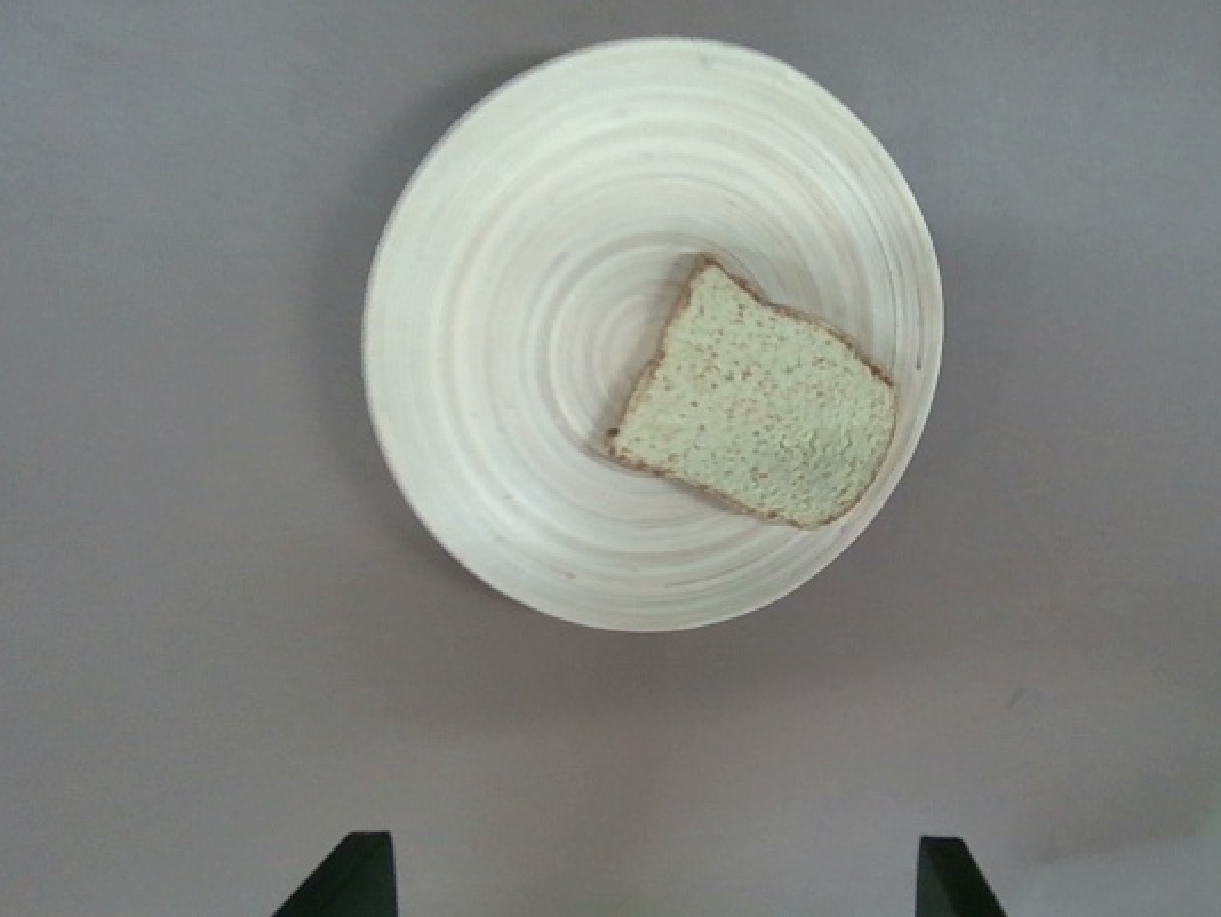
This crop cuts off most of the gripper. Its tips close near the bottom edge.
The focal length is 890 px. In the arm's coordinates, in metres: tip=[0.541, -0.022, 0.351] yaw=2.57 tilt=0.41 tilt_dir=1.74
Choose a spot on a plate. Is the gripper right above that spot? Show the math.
Plate: pixel (524, 453)
Where the gripper would land: (508, 442)
Offset right in the image ≈ 0.008 m
Offset up in the image ≈ -0.007 m
Image right, in the arm's axes = (cos(yaw), sin(yaw)) = (cos(2.57), sin(2.57)) = (-0.841, 0.541)
Image up, in the arm's axes = (-sin(yaw), cos(yaw)) = (-0.541, -0.841)
Move = offset right × image right + offset up × image up = 0.008 × (-0.841, 0.541) + (-0.007) × (-0.541, -0.841) = (-0.003, 0.010) m
Target = tip + move = (0.541, -0.022) + (-0.003, 0.010) = (0.538, -0.012) m
Length of the move = √((-0.003)² + 0.010²) = 0.010 m
Lined up (within 0.02 m)? 0.010 < 0.02, so yes
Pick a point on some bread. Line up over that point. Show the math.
Bread: pixel (757, 419)
Where the gripper would land: (508, 442)
Offset right in the image ≈ 0.132 m
Offset up in the image ≈ 0.005 m
Image right, in the arm's axes = (cos(yaw), sin(yaw)) = (cos(2.57), sin(2.57)) = (-0.841, 0.541)
Image up, in the arm's axes = (-sin(yaw), cos(yaw)) = (-0.541, -0.841)
Move = offset right × image right + offset up × image up = 0.132 × (-0.841, 0.541) + 0.005 × (-0.541, -0.841) = (-0.114, 0.067) m
Target = tip + move = (0.541, -0.022) + (-0.114, 0.067) = (0.427, 0.045) m
Length of the move = √((-0.114)² + 0.067²) = 0.132 m
Lined up before the move (within 0.02 m)? 0.132 ≥ 0.02, so no
